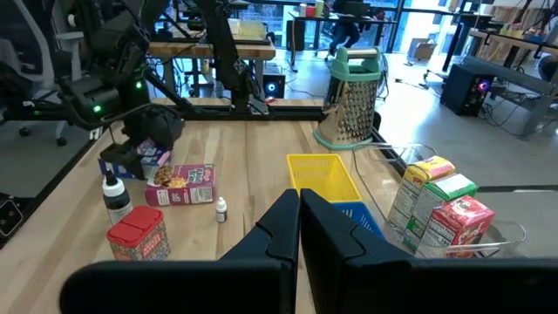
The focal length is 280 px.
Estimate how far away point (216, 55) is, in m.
0.713
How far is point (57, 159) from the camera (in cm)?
212.0
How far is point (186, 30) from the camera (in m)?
1.672
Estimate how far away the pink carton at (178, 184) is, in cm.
49.4
